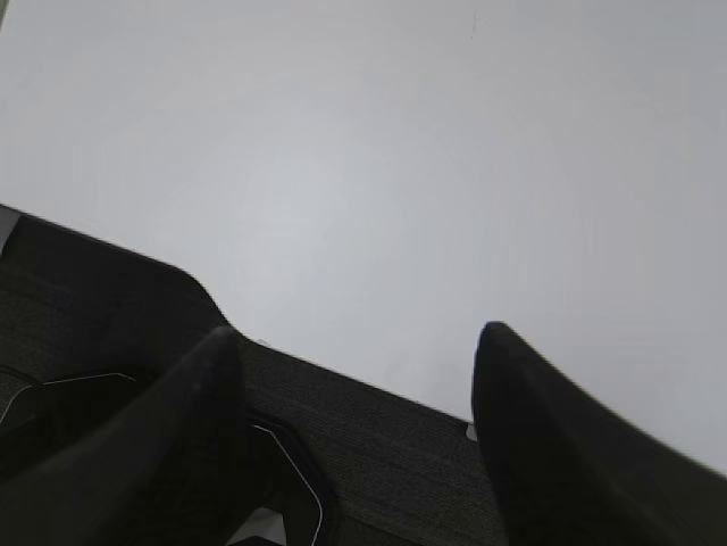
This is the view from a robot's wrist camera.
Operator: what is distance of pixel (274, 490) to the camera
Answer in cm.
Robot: approximately 78.6 centimeters
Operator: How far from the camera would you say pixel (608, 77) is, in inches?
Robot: approximately 13.6 inches
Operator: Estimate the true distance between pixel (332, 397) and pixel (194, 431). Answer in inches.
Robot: approximately 36.2 inches
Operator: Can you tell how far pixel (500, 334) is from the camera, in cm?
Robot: approximately 11.1 centimeters
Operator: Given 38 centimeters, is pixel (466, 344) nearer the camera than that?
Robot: yes
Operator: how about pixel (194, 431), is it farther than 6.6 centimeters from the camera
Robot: yes
